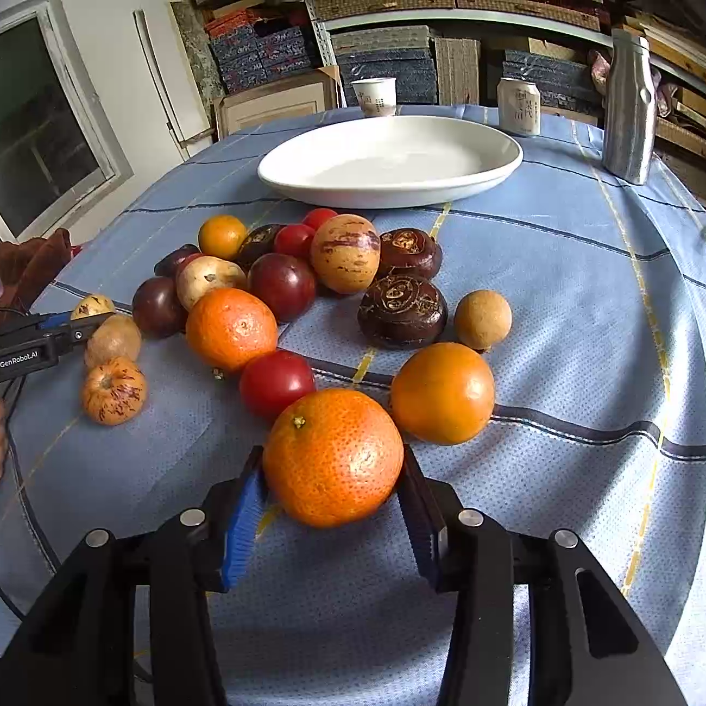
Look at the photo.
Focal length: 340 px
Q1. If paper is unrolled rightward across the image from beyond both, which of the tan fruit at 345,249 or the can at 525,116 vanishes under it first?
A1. The tan fruit

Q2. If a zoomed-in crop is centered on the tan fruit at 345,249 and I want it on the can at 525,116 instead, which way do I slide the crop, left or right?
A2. Right

